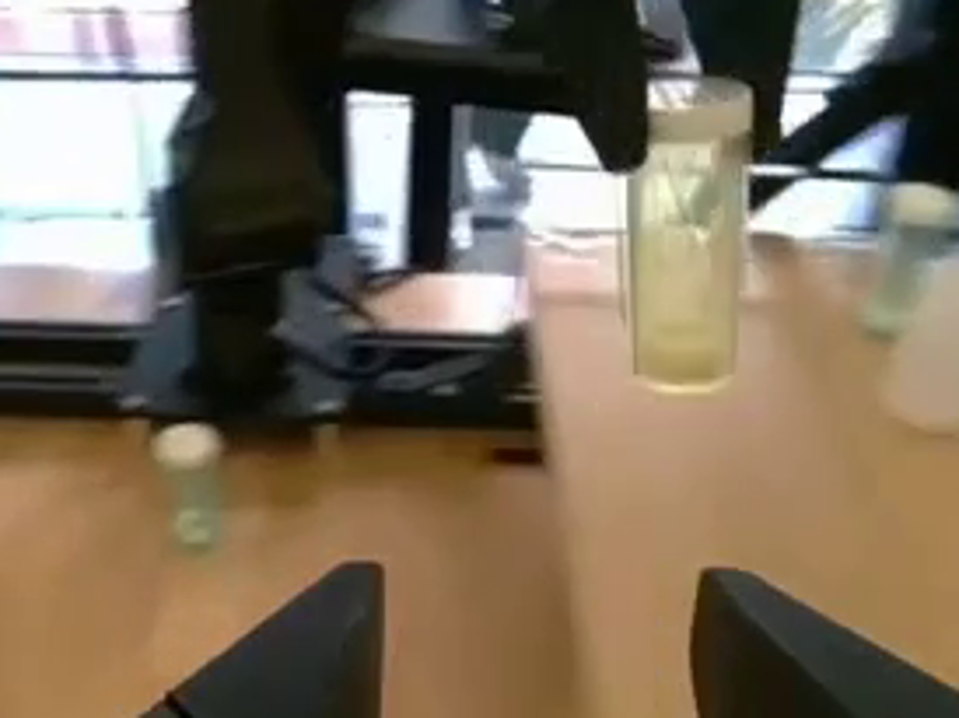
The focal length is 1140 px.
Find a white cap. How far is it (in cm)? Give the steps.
Position in the image: (698, 106)
Edges: (649, 110), (750, 110)
Span in pixels = 750 − 649 = 101 px
Actual span ≈ 2.0 cm
Distance = focal length × actual span / span in pixels = 1140 × 2.0 / 101 = 22.6 cm
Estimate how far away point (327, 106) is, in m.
1.054
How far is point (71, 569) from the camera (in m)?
0.564
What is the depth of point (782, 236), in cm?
56.7
